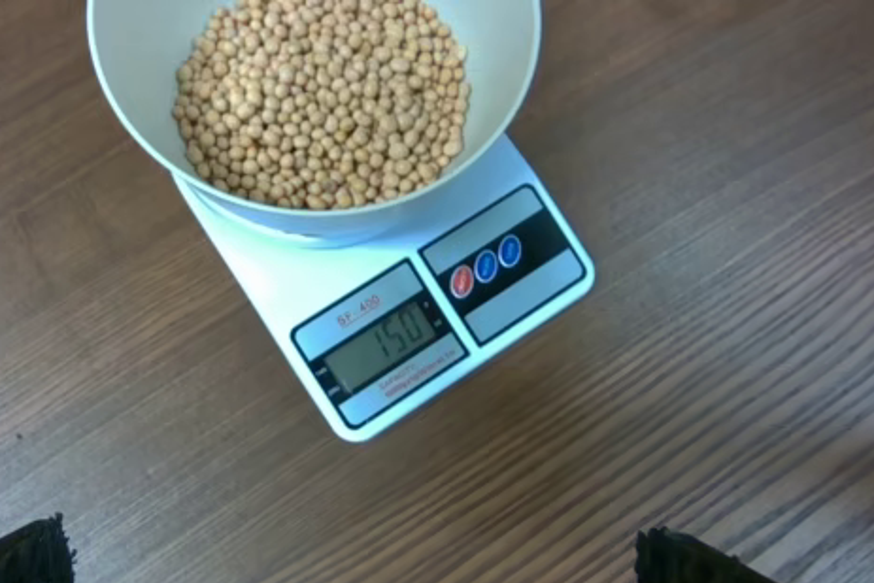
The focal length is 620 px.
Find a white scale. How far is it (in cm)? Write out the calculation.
Position in the image: (395, 310)
Opposite edges: (262, 318), (518, 152)
Apparent span = √((518 − 262)² + (318 − 152)²) = 305 px
Real span ≈ 15.1 cm
Depth = focal length × real span ÷ apparent span = 620 × 15.1 ÷ 305 = 30.7 cm
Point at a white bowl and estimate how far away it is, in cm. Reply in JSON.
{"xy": [144, 31], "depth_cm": 25.2}
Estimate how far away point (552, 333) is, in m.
0.31
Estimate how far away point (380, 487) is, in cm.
29.7
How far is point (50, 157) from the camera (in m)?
0.32
